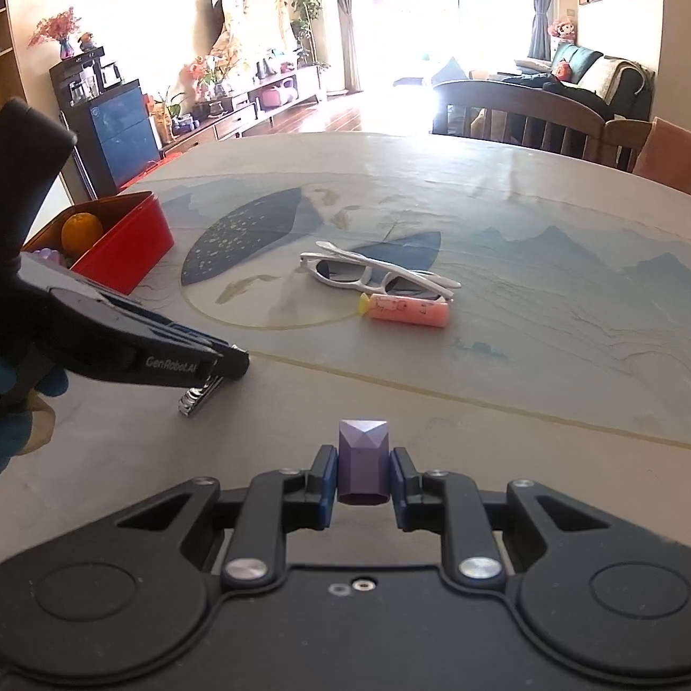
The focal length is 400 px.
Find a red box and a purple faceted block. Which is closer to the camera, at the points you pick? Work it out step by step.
Red box: at (124, 242), depth ≈ 30.4 cm
Purple faceted block: at (362, 458), depth ≈ 13.3 cm
Depths: 13.3 < 30.4
Answer: purple faceted block
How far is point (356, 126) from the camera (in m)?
3.087
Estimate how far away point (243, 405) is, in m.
0.230
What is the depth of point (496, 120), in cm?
84.4
